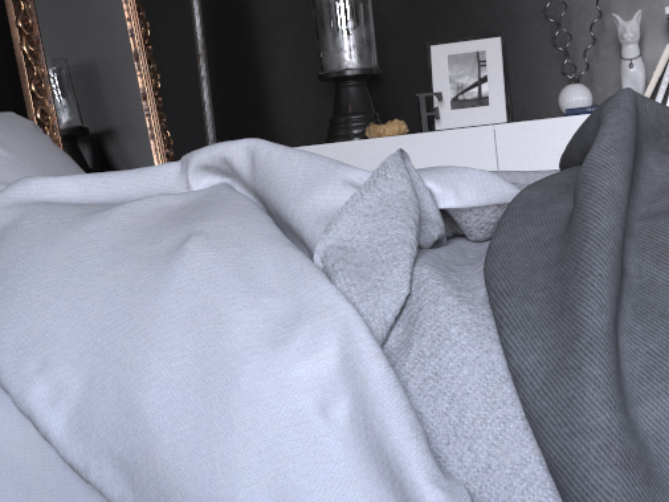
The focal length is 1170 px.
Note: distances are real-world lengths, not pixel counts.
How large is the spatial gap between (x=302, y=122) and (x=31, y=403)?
3991 millimetres

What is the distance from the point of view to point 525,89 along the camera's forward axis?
4908 mm

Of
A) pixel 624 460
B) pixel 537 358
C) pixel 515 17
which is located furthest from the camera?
pixel 515 17

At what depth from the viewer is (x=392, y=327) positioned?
1221 millimetres

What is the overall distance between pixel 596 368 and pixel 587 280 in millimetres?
106

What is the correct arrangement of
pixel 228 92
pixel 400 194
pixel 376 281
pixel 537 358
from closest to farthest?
pixel 537 358 < pixel 376 281 < pixel 400 194 < pixel 228 92

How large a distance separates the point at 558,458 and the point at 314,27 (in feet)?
13.4

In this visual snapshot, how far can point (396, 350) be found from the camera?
46.7 inches

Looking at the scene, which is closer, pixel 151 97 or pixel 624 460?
pixel 624 460

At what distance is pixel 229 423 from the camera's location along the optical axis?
1.14m

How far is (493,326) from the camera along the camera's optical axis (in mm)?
1144

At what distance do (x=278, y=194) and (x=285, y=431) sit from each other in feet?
1.44

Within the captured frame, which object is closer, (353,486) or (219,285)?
(353,486)

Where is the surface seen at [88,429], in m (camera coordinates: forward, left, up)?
(1.24, 0.25, -0.18)

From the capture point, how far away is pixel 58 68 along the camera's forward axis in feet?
13.2

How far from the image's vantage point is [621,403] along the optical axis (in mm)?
983

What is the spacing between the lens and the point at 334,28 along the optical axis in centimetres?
480

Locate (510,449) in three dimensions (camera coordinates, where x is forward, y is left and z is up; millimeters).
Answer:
(1041, -157, -176)

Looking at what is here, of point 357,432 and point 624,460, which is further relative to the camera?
point 357,432

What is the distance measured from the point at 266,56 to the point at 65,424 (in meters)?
4.09

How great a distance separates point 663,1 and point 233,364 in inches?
157

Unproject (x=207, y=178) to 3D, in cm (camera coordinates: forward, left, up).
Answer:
(167, 18, 10)

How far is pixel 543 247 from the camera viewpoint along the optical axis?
3.98ft
